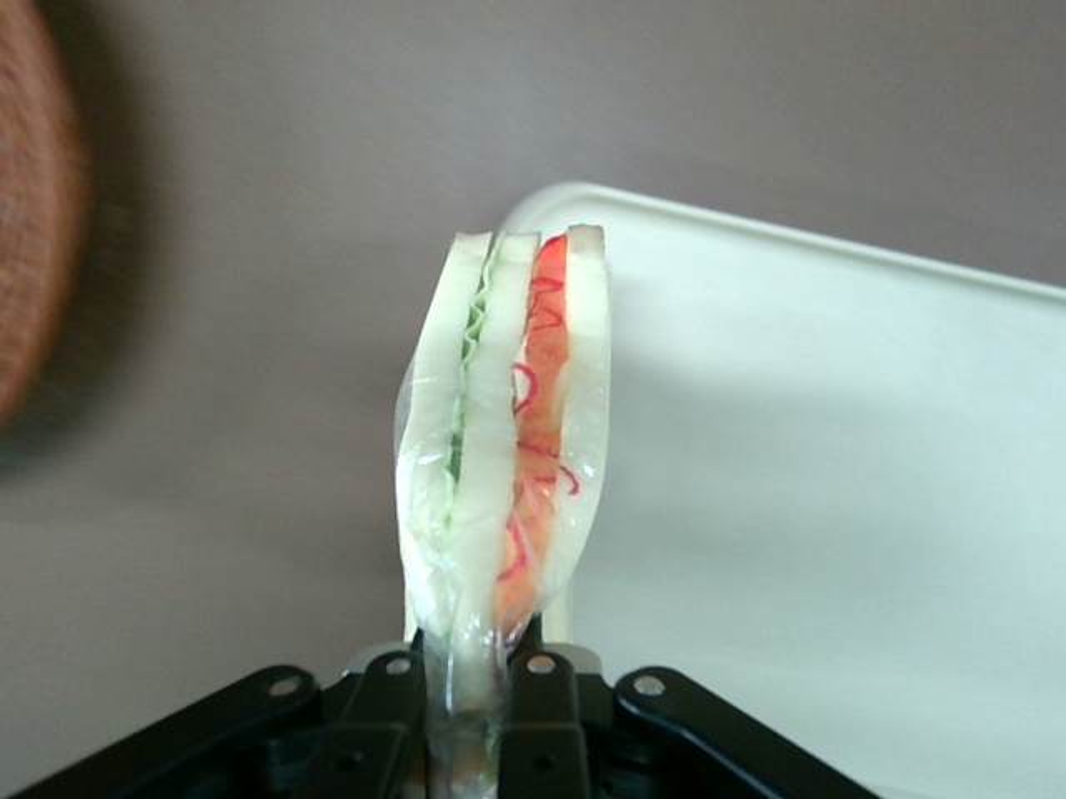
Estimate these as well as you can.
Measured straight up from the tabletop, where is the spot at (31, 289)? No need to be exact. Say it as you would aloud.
Fifty-seven millimetres.

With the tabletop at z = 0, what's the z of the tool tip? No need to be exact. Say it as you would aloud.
One hundred twenty-eight millimetres.

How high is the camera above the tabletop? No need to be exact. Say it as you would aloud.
Two hundred seventy-four millimetres.

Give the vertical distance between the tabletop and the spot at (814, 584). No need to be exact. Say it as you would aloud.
Zero millimetres.

